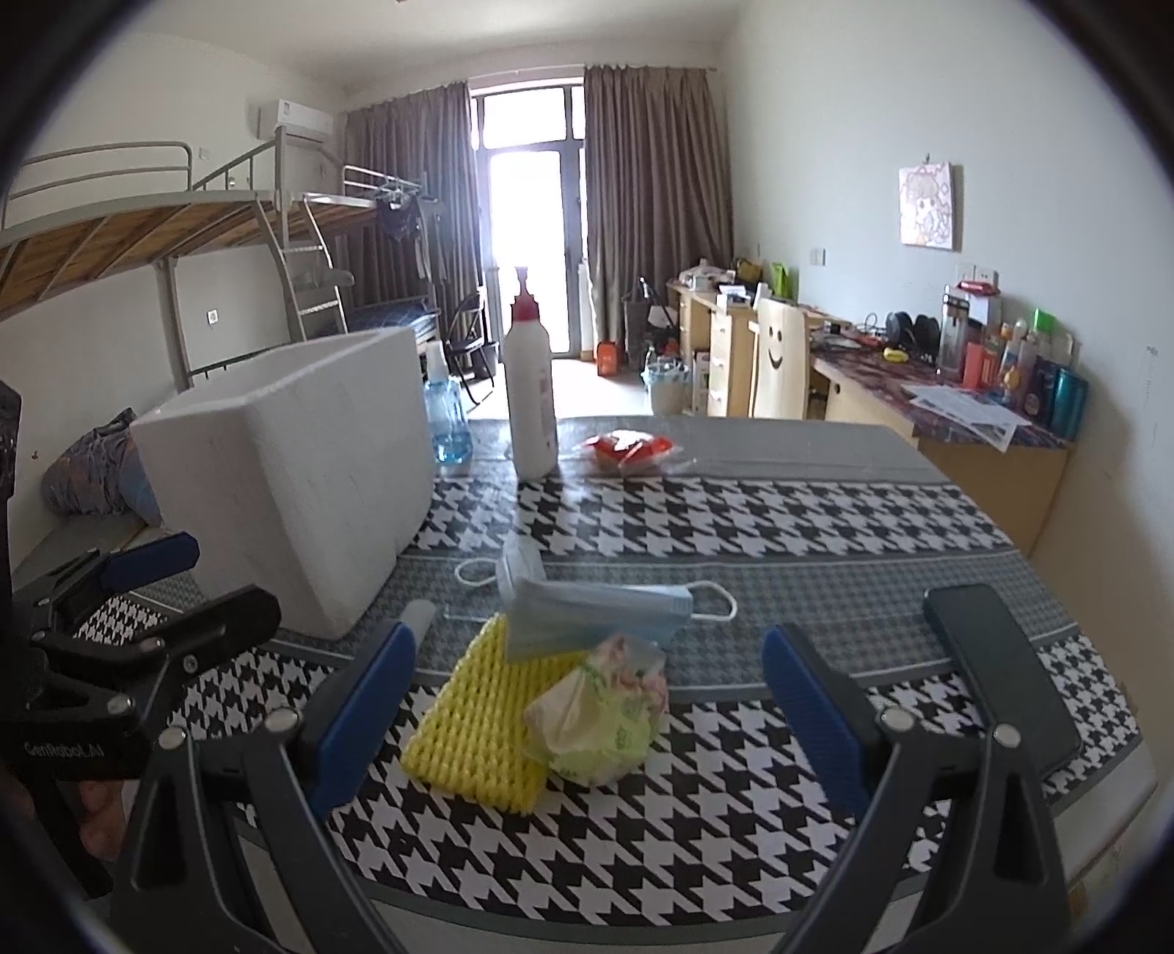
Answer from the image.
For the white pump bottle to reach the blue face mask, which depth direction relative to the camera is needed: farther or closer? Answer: Closer
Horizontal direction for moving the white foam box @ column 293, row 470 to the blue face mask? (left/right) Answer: Right
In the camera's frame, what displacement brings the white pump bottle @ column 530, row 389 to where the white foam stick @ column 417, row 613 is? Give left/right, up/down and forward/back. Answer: 5.3 centimetres left, 16.2 centimetres down, 12.2 centimetres back
